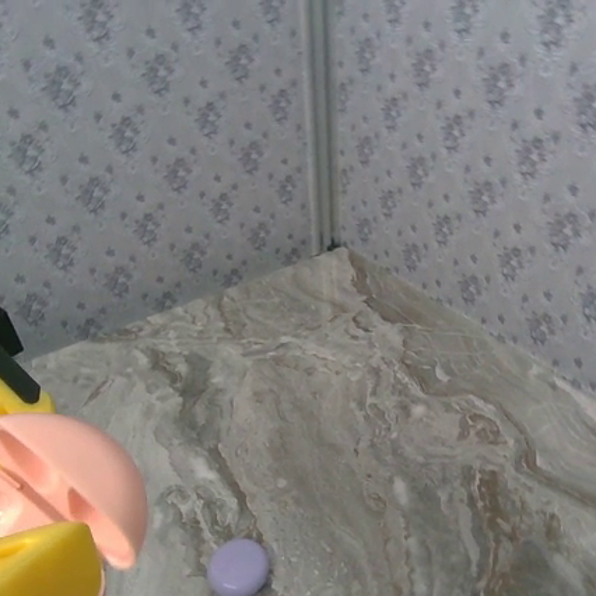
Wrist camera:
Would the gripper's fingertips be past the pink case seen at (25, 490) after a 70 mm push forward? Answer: yes
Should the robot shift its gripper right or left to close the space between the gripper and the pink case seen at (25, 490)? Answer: left
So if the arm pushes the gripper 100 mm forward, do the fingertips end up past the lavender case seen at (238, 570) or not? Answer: no
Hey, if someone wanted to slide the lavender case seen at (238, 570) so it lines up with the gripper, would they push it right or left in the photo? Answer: right
